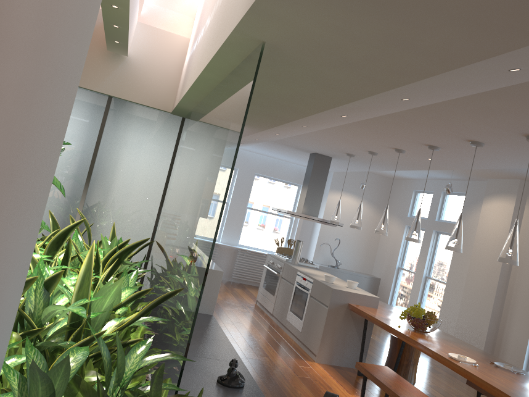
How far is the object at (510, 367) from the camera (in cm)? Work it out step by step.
Opposite edges: (494, 361), (524, 373)
Physical size ≈ 26.3 cm
Size in pixels = sqrt((524 - 494)^2 + (373 - 361)^2) = 32 px
Focal length ≈ 550 px
Depth = focal length * physical size / size in pixels = 550 * 26.3 / 32 = 452.0 cm
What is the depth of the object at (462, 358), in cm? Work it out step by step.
Opposite edges: (448, 355), (476, 362)
Physical size ≈ 23.3 cm
Size in pixels = sqrt((476 - 448)^2 + (362 - 355)^2) = 29 px
Depth = focal length * physical size / size in pixels = 550 * 23.3 / 29 = 441.9 cm
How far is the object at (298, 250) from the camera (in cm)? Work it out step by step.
Opposite edges: (299, 239), (294, 264)
Physical size ≈ 36.6 cm
Size in pixels = sqrt((299 - 294)^2 + (264 - 239)^2) = 25 px
Depth = focal length * physical size / size in pixels = 550 * 36.6 / 25 = 805.2 cm
